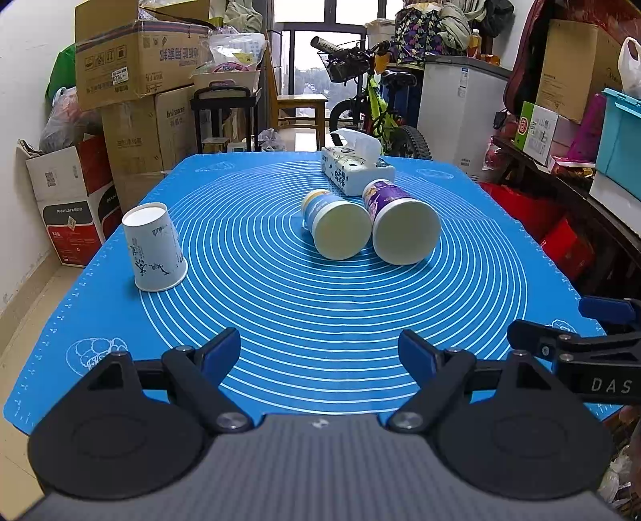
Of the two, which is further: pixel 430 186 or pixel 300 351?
pixel 430 186

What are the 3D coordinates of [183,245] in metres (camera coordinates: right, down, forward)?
(-0.174, -0.020, 0.350)

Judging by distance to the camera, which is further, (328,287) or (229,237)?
(229,237)

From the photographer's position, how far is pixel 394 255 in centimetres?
32.8

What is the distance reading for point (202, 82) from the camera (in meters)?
0.722

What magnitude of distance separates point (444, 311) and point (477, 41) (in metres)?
1.515

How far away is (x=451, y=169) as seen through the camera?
0.645 metres

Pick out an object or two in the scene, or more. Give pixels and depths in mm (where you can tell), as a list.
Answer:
- tissue box (355,168): 451 mm
- blue mat (321,321): 266 mm
- bicycle (377,104)

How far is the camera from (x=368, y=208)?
363mm

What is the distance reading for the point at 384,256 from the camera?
0.327 m

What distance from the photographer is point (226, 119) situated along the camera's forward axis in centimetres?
133.3

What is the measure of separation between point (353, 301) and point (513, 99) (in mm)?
1309

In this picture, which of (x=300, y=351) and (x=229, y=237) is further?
(x=229, y=237)

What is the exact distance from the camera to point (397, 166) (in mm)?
618

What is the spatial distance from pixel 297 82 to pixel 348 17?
0.904 metres

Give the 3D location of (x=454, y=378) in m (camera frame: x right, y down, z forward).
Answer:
(0.039, 0.034, 0.076)

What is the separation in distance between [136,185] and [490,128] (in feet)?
5.119

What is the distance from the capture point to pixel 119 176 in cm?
80.1
